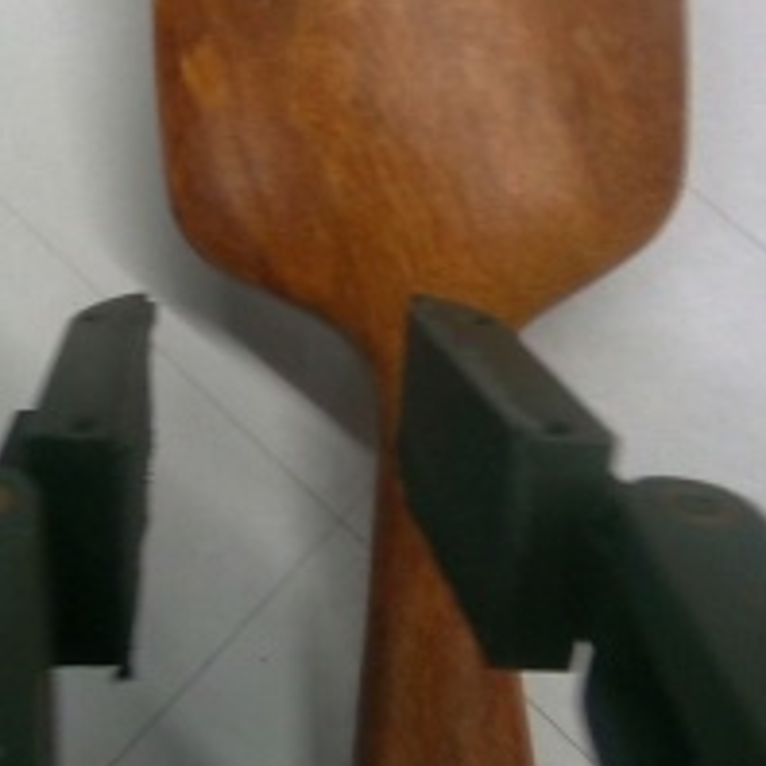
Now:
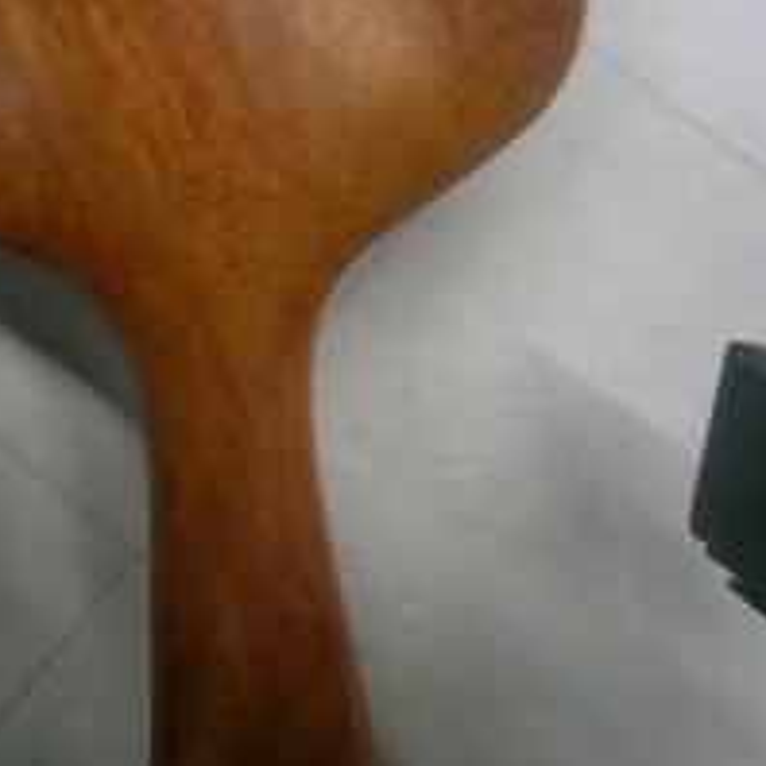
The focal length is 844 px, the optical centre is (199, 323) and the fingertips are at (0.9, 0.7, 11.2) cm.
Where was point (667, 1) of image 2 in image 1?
[740, 154]
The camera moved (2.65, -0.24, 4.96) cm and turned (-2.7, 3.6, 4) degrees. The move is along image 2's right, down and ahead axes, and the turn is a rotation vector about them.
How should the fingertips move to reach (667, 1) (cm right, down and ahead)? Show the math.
Same point in image 1: (740, 154)
Lens distortion: small
With the camera's turn undone = (740, 154) rotated by (2.7, -3.6, -4) degrees = (660, 85)
Parallax in y = 85 − 1 = 84 px
Pixels from centre = 85 − 323 = -238 px
Depth = (focal length × move down − pixels from centre × move ahead) / parallax = (844 × (-0.24) − (-238) × 4.96) / 84 = (-202.56 − (-1180.48)) / 84 = 977.92 / 84 = 11.6 cm
Right of the camera = (x − centre x) × depth / focal length = (667 − 199) × 11.6 / 844 = 6.4 cm
Down from the camera = (y − centre y) × depth / focal length = (1 − 323) × 11.6 / 844 = -4.4 cm
From the fingertips = (right, down, depth) − fingertips = (6.4, -4.4, 11.6) − (0.9, 0.7, 11.2) = (5.5, -5.1, 0.4) cm
Is that point where the fingertips would close? no
